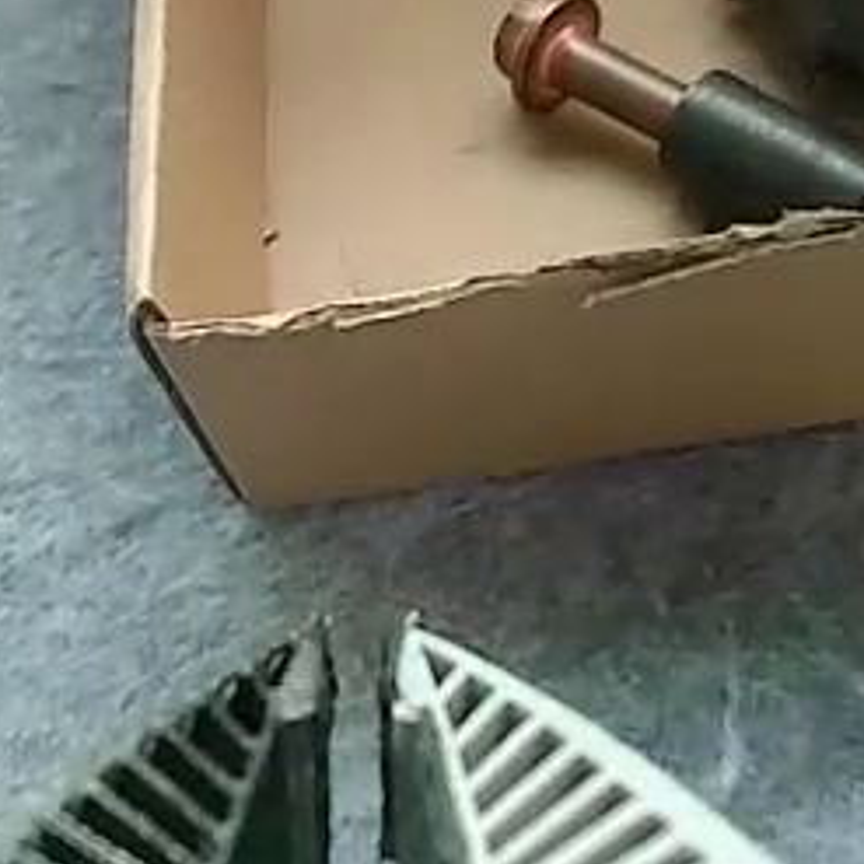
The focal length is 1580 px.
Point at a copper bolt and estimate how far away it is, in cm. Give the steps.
Pixel: (550, 50)
Endpoints: (499, 38), (672, 77)
Size in the image = √((672 - 499)² + (77 - 38)²) = 177 px
True size ≈ 2.9 cm
Distance from the camera = focal length × true size / size in the image = 1580 × 2.9 / 177 = 25.9 cm
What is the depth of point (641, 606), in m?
0.215
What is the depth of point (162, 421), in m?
0.249
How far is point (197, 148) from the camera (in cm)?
22.5
